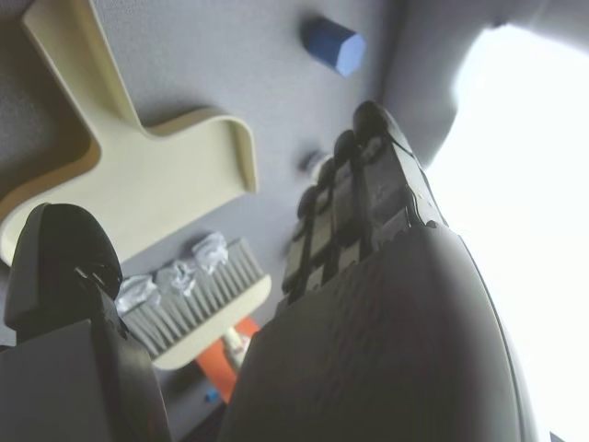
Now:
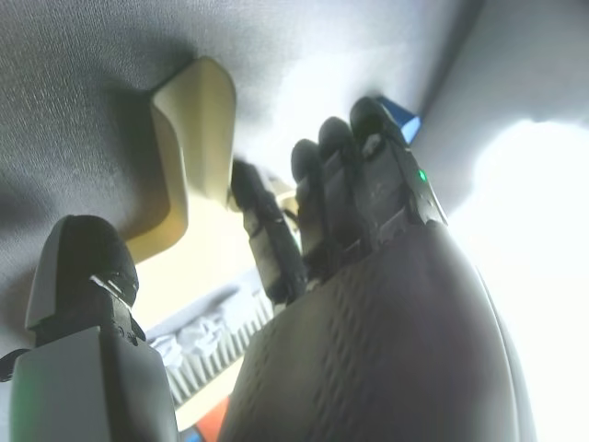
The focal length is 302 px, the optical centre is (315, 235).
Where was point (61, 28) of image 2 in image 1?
out of view
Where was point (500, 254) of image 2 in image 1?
[485, 187]
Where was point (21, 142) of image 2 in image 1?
out of view
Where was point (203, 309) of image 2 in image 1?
[178, 253]
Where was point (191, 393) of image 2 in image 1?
[182, 333]
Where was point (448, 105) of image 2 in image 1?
[414, 28]
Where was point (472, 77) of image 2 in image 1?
out of view
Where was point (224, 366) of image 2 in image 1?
[210, 309]
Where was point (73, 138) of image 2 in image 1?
out of view
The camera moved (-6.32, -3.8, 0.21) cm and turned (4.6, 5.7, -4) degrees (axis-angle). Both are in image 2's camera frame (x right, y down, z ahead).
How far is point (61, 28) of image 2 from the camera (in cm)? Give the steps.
In image 1: out of view, so can't triangulate
Depth ≈ 8.7 cm
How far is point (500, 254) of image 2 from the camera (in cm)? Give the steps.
In image 1: (485, 187)
Lens distortion: small
With the camera's turn undone = (485, 187) rotated by (-4.6, -5.7, 4) degrees = (448, 224)
Parallax in x = 448 - 500 = -52 px
Pixels from centre = 448 - 315 = 133 px
Depth = (focal length * move right - pixels from centre * move ahead) / parallax = (302 * (-6.32) - 133 * 0.21) / (-52) = (-1908.64 - 27.93) / (-52) = -1936.57 / (-52) = 37.2 cm
